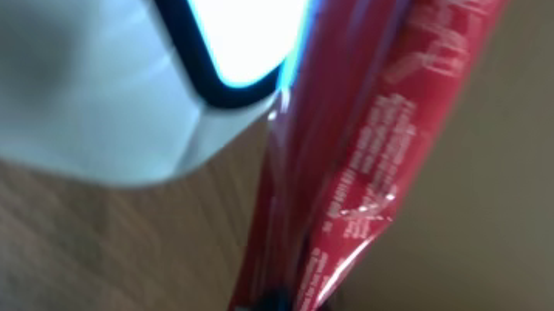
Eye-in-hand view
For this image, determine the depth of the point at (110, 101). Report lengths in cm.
8.1
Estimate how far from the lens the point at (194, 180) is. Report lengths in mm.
230
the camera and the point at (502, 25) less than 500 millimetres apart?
yes
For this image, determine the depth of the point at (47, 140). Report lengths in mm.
86
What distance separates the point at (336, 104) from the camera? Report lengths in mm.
78
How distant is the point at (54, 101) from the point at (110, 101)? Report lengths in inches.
0.3
